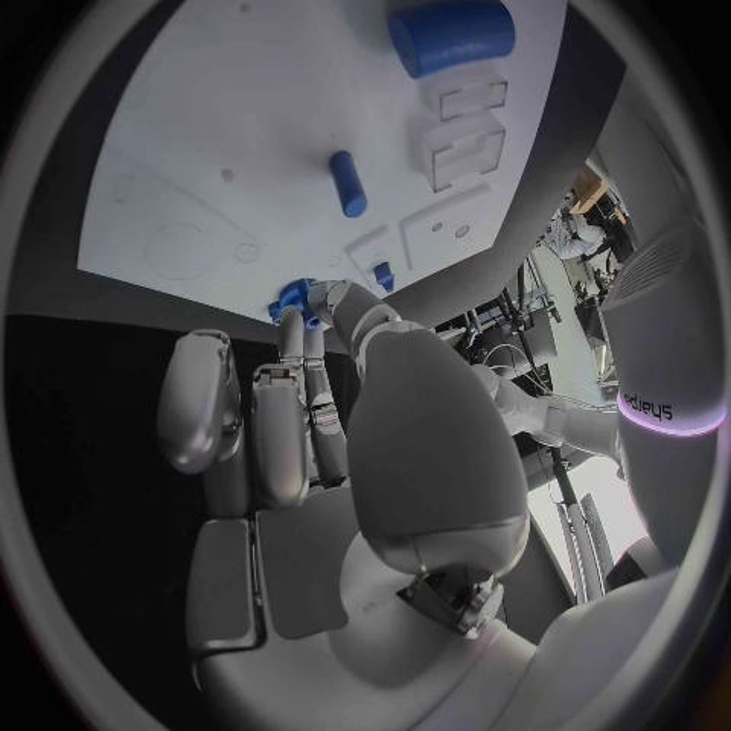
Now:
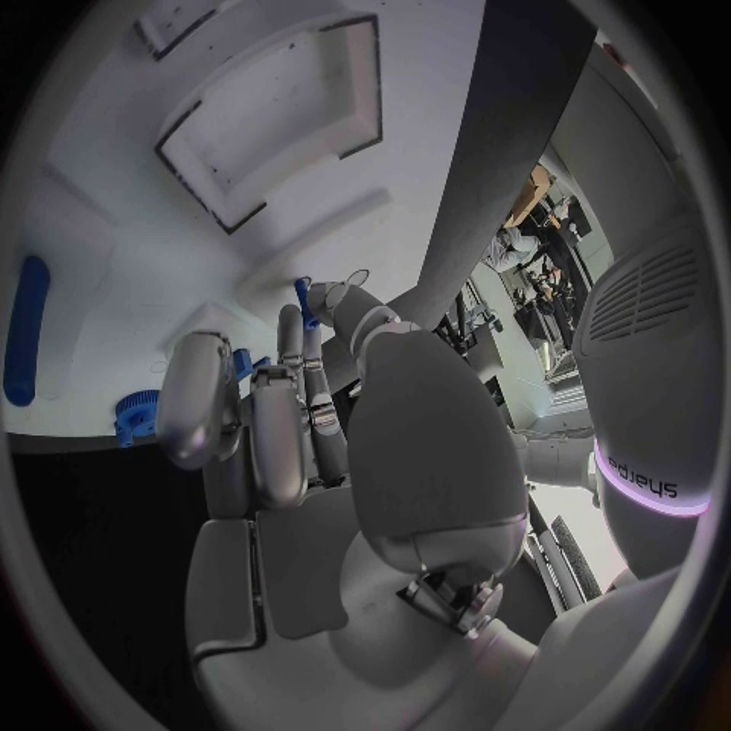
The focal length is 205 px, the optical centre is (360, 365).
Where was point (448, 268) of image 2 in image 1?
[515, 238]
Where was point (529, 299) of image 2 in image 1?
[590, 294]
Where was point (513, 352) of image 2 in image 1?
[569, 346]
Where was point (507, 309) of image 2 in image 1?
[568, 300]
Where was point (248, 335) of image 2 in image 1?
[392, 253]
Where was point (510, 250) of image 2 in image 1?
[575, 238]
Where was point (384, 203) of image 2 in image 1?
[486, 189]
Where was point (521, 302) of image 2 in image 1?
[582, 296]
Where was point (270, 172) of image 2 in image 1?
[454, 170]
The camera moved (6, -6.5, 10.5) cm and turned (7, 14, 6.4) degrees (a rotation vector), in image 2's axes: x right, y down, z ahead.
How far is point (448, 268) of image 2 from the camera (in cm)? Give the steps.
In image 1: (515, 238)
Lens distortion: too large to triangulate
Depth by eye ≈ 27.7 cm
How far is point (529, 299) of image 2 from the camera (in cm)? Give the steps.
In image 1: (590, 294)
Lens distortion: too large to triangulate
Depth by eye ≈ 229.3 cm
